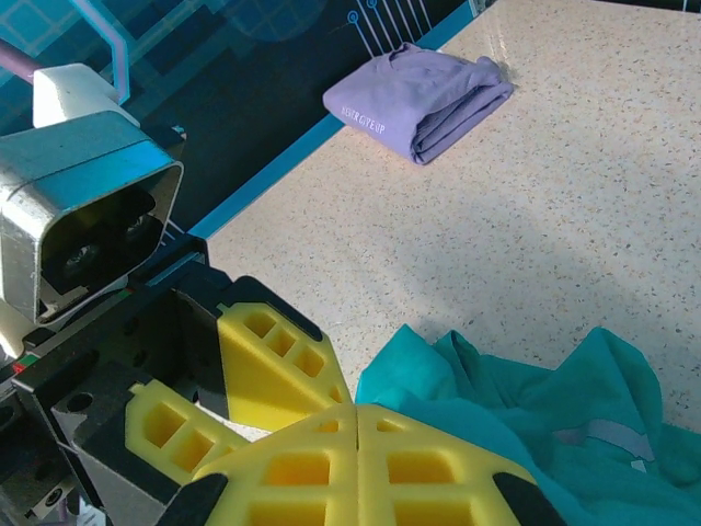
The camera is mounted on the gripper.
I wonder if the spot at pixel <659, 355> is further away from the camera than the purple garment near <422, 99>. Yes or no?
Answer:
No
